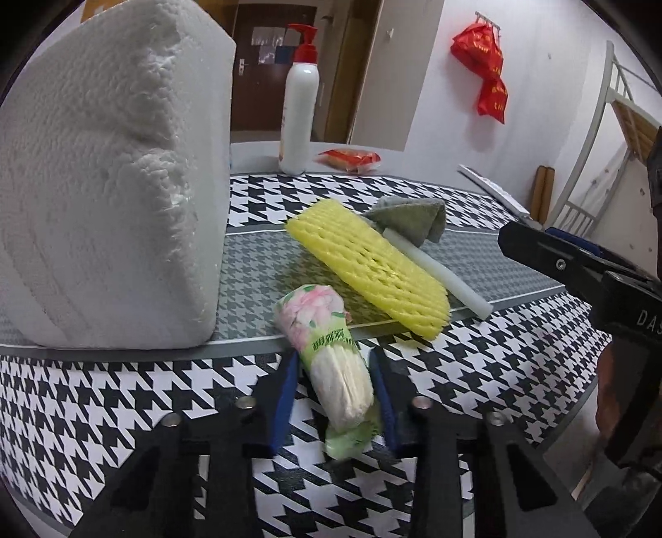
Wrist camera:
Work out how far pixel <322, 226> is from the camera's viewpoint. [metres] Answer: 0.147 m
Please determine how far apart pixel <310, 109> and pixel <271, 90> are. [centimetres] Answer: 358.2 cm
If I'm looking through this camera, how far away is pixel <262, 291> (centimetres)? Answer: 16.5 cm
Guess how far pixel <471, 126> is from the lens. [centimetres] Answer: 112.5 cm
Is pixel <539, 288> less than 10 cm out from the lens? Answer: no
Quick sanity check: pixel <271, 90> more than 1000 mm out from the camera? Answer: yes
